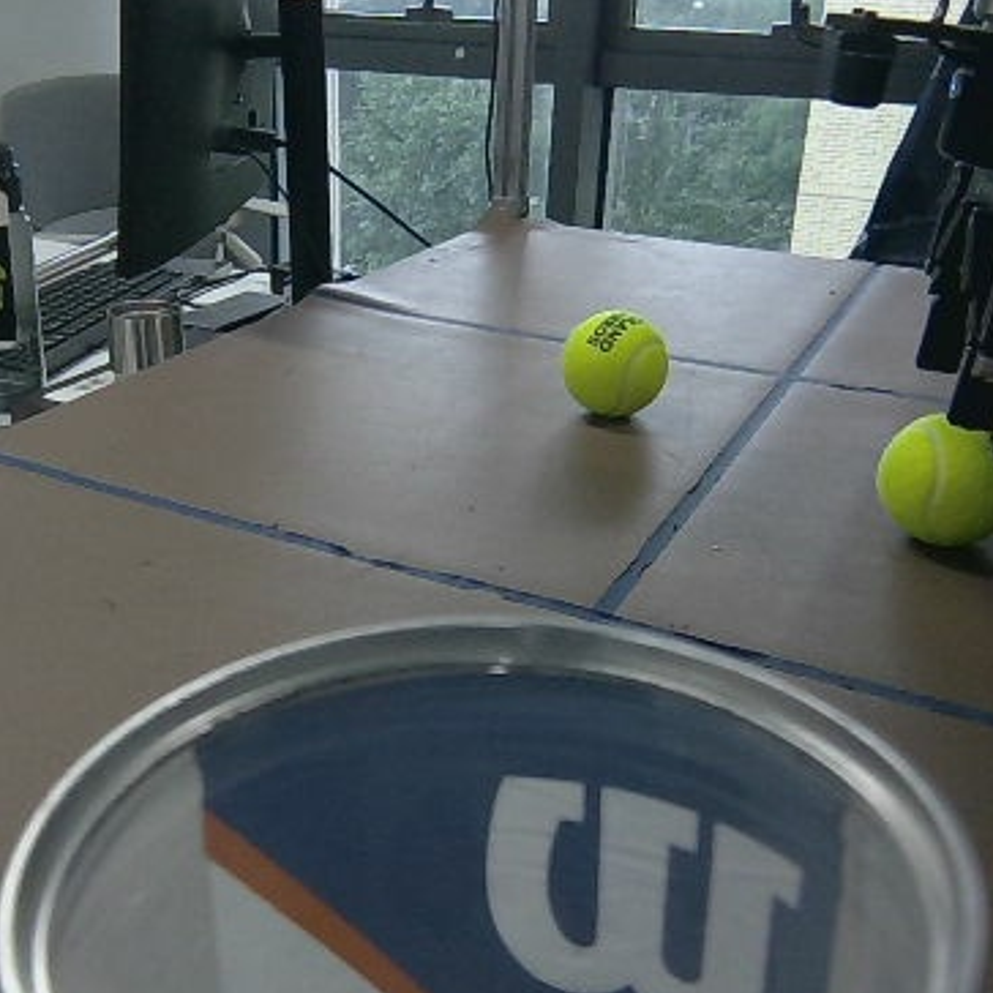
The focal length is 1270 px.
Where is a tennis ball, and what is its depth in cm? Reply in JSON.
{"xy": [950, 481], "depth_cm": 61.5}
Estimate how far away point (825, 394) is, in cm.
87.2
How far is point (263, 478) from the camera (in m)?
0.72
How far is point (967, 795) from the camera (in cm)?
45.9
